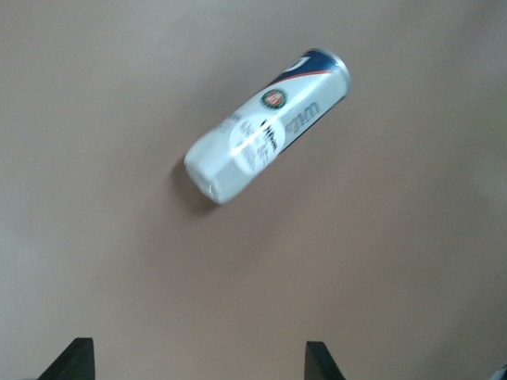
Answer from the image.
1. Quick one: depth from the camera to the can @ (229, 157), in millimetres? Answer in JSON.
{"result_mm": 389}
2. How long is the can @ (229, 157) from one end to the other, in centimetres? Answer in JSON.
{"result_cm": 22.5}
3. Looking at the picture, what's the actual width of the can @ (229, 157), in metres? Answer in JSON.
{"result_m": 0.068}
